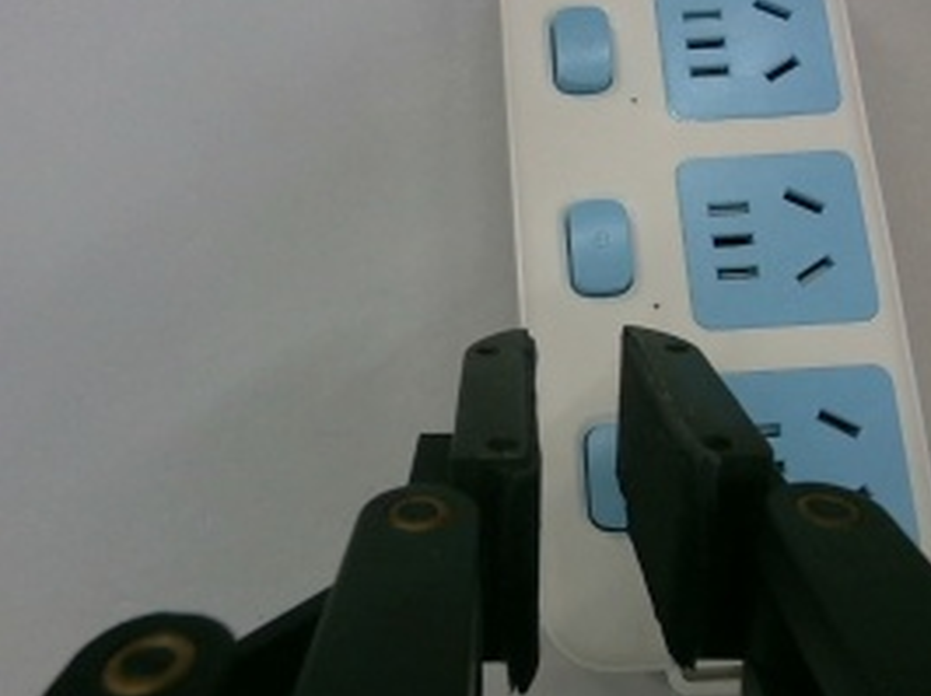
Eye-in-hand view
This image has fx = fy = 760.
When adding a border on one side to centre the power strip, which side is left without a border, right or left?
Left
Would a small pan to the left move the power strip closer to the edge of the picture?
Yes
